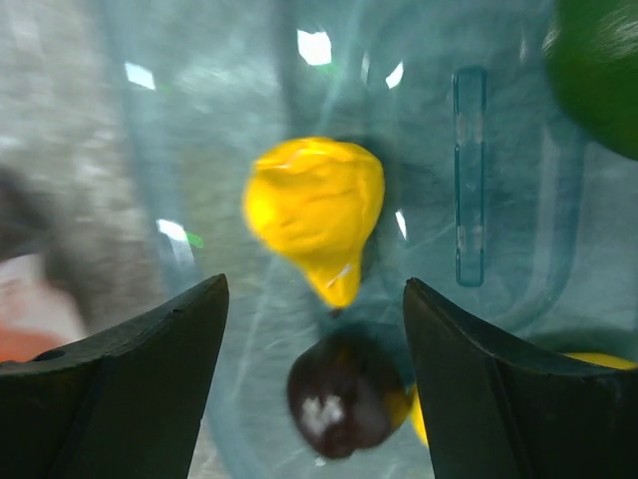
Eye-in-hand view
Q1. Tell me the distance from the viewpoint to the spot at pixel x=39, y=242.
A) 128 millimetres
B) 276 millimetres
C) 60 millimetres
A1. B

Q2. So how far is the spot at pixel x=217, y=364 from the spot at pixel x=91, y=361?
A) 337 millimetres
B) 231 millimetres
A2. B

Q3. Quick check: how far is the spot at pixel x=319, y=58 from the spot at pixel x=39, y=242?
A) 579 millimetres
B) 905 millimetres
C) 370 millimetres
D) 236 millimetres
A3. D

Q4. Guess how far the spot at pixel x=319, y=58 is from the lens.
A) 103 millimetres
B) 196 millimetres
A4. B

